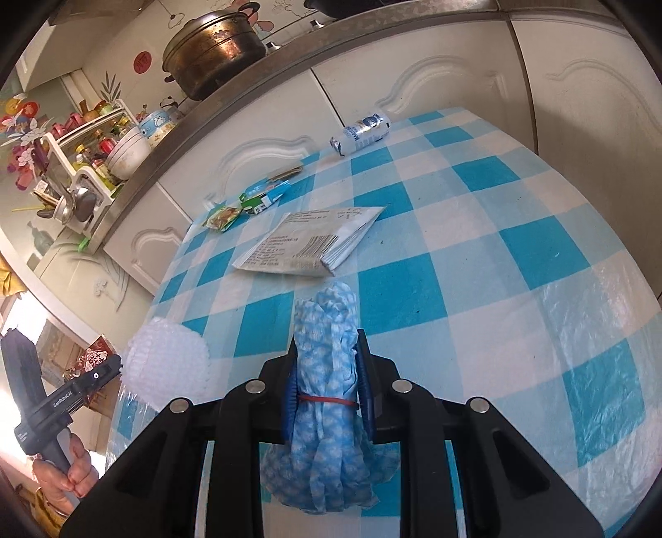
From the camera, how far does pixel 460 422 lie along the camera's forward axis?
6.4 cm

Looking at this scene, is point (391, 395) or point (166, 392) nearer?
point (391, 395)

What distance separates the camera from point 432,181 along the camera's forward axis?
0.231m

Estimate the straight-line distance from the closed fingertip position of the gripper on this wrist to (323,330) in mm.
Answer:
22

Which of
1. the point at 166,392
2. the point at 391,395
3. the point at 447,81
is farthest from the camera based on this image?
the point at 447,81

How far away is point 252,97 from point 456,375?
485 millimetres

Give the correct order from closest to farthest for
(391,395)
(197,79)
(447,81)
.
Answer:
(391,395)
(447,81)
(197,79)

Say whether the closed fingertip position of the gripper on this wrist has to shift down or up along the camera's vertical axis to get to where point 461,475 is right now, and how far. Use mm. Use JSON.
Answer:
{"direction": "down", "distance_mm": 26}

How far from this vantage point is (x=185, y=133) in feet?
1.207

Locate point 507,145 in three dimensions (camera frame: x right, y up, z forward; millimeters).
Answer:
(200, 147, 214)

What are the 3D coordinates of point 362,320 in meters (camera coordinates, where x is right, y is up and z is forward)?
(0.019, -0.031, 0.167)

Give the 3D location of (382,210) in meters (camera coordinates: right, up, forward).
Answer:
(0.044, 0.057, 0.221)

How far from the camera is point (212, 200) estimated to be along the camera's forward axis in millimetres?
510

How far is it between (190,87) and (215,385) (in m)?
0.683

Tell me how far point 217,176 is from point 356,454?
0.540 meters

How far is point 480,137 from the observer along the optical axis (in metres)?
0.248

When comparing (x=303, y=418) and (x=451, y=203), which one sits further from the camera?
(x=451, y=203)

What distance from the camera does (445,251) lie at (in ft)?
0.559

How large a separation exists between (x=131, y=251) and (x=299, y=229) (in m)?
0.689

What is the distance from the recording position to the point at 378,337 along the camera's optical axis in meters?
0.154

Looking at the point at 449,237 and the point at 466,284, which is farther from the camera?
the point at 449,237

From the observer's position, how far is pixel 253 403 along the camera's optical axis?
2.76 inches

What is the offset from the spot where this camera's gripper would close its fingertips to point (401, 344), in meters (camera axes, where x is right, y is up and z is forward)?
(0.039, -0.005, 0.015)

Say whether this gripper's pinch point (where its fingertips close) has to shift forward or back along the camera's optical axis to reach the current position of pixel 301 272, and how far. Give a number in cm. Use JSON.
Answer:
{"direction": "forward", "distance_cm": 7.1}

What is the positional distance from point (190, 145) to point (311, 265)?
1.397ft

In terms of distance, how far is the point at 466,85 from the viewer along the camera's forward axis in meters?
0.327

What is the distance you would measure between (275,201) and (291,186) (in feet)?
0.113
